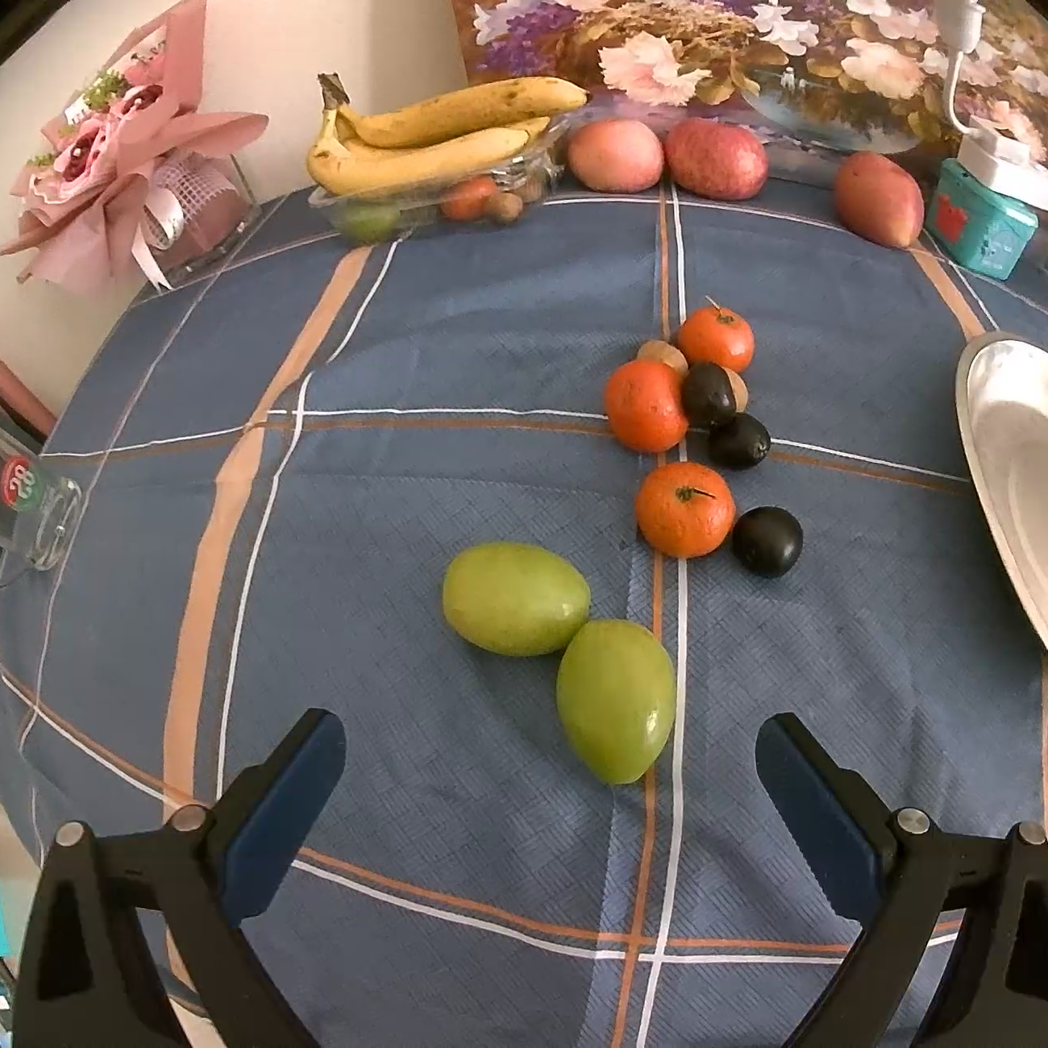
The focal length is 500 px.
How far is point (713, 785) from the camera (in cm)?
15.4
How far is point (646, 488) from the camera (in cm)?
17.7
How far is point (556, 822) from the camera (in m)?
0.157
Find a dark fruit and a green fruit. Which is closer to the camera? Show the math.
Dark fruit: pixel (768, 533), depth ≈ 16.9 cm
Green fruit: pixel (616, 682), depth ≈ 14.6 cm
Compare the depths: 14.6 < 16.9
Closer: green fruit
